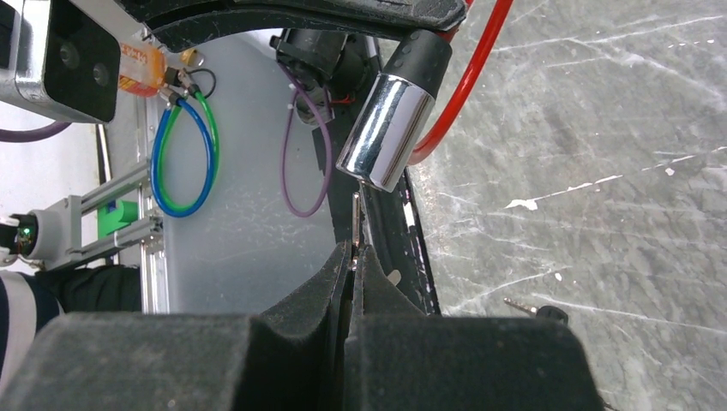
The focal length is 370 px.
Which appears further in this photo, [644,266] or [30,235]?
[30,235]

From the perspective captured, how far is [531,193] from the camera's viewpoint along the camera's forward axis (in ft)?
1.334

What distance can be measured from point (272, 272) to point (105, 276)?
49.4cm

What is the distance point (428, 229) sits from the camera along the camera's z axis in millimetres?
458

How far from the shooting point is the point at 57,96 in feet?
0.462

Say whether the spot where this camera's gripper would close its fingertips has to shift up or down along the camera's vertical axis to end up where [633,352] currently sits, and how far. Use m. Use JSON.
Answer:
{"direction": "down", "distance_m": 0.121}

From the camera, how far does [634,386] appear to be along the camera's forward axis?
0.341m

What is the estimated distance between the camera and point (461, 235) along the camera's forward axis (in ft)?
1.433

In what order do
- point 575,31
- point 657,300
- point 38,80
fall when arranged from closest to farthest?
1. point 38,80
2. point 657,300
3. point 575,31

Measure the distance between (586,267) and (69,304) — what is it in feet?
3.241

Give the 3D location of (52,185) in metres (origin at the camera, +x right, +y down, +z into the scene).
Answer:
(-1.869, -0.109, 2.164)

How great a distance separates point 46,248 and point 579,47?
1.038 metres

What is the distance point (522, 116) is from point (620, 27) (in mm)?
128

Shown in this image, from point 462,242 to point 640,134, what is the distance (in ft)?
0.686

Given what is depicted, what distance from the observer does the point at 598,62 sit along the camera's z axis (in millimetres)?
390

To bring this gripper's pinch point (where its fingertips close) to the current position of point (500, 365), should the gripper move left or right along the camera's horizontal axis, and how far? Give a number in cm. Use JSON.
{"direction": "right", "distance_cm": 1.7}

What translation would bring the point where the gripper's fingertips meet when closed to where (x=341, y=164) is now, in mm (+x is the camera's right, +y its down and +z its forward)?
(-5, -33, -8)

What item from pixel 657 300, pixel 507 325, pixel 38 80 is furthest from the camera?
pixel 657 300

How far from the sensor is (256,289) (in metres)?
0.576

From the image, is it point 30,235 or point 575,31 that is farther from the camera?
point 30,235

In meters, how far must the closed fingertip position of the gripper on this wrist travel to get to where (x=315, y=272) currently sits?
0.392

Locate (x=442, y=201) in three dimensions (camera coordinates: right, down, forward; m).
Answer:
(0.088, -0.003, 0.453)

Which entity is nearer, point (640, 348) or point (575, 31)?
point (640, 348)

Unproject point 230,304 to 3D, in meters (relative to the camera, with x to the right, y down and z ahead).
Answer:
(-0.227, 0.163, 0.600)

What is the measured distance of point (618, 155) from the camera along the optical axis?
0.371 meters

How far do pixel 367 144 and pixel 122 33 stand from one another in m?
0.131

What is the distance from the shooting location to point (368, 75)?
1.683 feet
